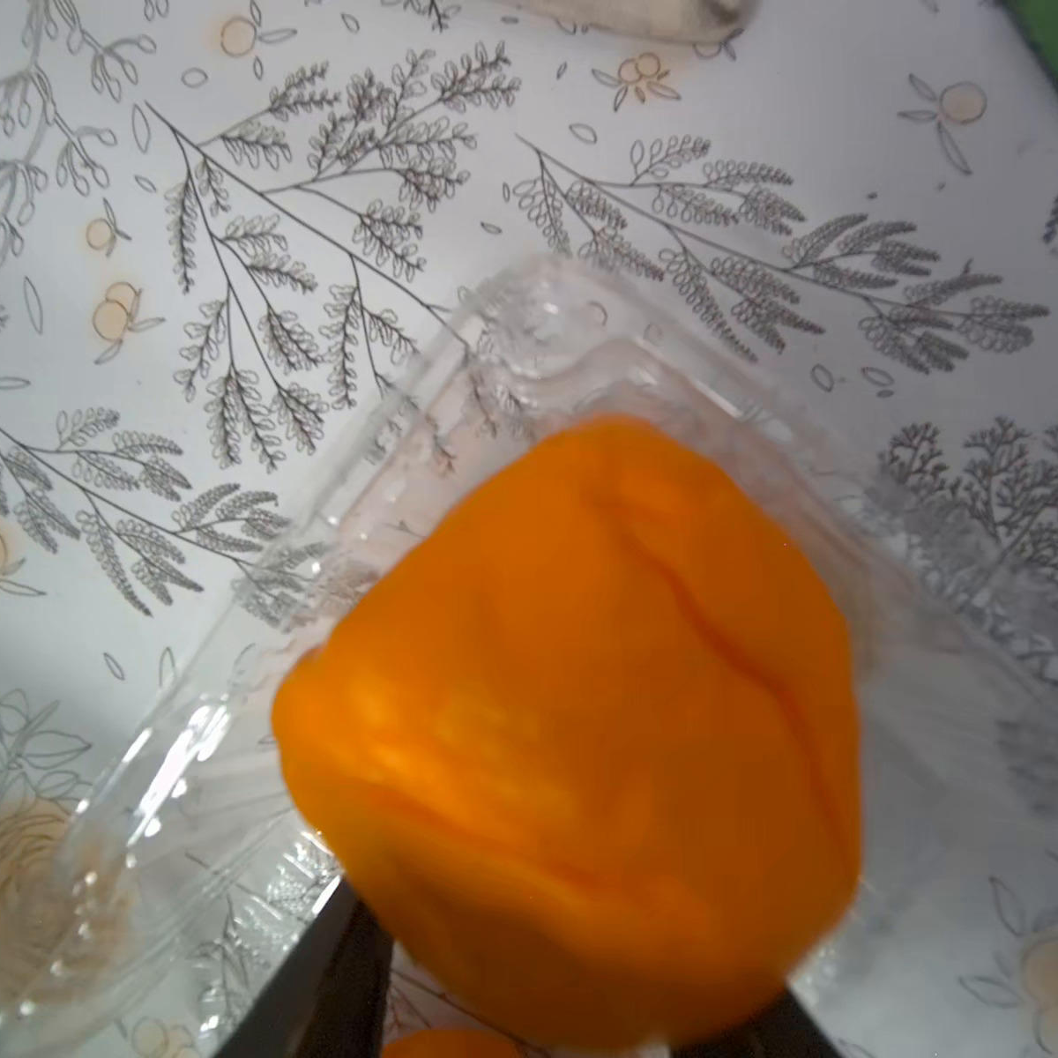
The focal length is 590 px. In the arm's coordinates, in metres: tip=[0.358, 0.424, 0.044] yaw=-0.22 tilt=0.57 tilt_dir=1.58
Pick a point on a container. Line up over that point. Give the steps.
Container: pixel (1023, 743)
Where the gripper would land: (538, 808)
Gap right in the image ~ 0.093 m
Gap up in the image ~ 0.017 m
Image right, in the arm's axes = (cos(yaw), sin(yaw)) = (cos(-0.22), sin(-0.22)) = (0.976, -0.218)
Image up, in the arm's axes = (-sin(yaw), cos(yaw)) = (0.218, 0.976)
Move = gap right * image right + gap up * image up = 0.093 * (0.976, -0.218) + 0.017 * (0.218, 0.976) = (0.094, -0.004) m
Target = tip + move = (0.358, 0.424) + (0.094, -0.004) = (0.452, 0.420) m
Length of the move = sqrt(0.094**2 + (-0.004)**2) = 0.094 m
Lined up before moving (within 0.02 m)? 0.094 >= 0.02, so no
